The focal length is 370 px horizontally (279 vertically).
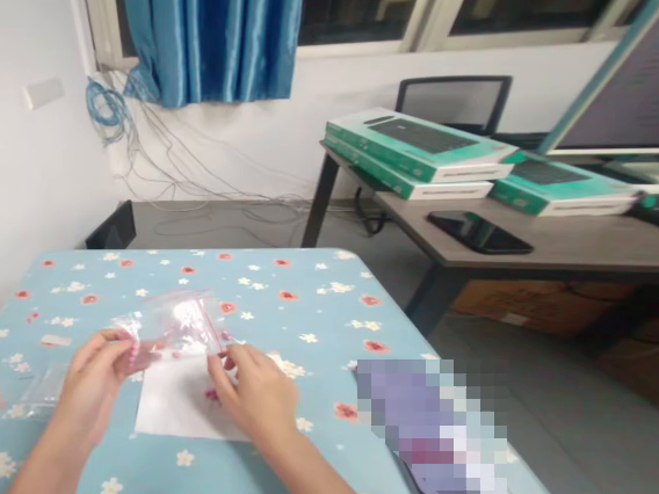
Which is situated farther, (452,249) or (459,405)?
(452,249)

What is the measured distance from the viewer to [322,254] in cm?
74.2

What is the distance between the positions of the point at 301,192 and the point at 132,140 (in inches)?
43.38

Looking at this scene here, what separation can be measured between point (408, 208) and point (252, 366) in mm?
570

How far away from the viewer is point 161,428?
0.371 metres

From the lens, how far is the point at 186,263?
2.089 ft

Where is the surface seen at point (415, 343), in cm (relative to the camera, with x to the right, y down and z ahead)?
(9.7, 16.5, 58.8)

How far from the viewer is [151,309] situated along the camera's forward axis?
1.702 ft

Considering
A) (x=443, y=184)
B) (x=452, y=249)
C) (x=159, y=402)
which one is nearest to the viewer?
(x=159, y=402)

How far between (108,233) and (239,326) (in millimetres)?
1039

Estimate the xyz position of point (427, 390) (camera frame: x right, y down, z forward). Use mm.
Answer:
(92, 206, 500)

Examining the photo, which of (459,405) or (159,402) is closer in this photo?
(159,402)

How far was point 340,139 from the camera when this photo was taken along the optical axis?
45.68 inches

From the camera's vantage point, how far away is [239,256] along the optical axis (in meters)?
0.689

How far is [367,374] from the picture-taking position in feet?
1.658

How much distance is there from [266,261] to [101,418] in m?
0.452

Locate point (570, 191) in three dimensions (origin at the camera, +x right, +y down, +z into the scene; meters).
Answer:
(0.381, -0.135, 0.903)

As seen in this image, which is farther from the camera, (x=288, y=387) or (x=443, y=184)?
(x=443, y=184)

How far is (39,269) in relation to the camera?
53.4 centimetres

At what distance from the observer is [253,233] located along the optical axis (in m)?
2.051

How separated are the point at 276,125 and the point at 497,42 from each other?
3.694 ft

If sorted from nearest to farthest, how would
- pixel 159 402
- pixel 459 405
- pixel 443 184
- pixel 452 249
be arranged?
pixel 159 402 → pixel 459 405 → pixel 452 249 → pixel 443 184

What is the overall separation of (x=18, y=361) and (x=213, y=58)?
1798 millimetres
